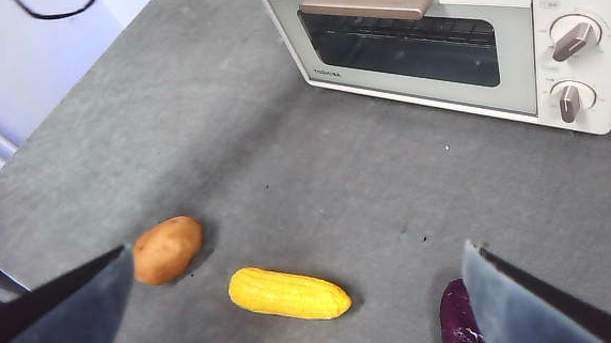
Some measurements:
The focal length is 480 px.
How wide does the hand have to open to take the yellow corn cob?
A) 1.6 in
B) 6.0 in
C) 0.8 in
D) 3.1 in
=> A
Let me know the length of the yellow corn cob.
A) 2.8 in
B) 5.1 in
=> B
